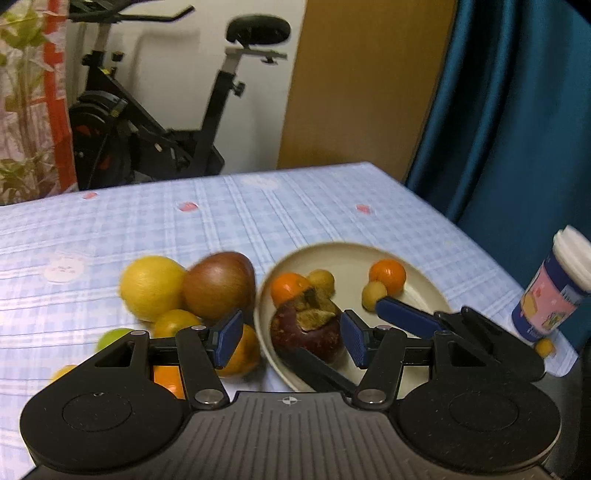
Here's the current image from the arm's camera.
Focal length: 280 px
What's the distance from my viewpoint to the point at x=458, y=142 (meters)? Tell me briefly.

The camera is 0.509 m from the point at x=458, y=142.

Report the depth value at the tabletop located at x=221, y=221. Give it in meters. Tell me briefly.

About 0.334 m from the camera.

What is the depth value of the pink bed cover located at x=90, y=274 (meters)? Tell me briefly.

I can't spot any pink bed cover.

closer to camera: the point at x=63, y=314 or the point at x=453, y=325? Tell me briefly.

Looks like the point at x=453, y=325.

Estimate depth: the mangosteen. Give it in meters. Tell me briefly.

I'd say 0.169 m.

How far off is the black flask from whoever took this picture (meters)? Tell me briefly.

The camera can't see the black flask from here.

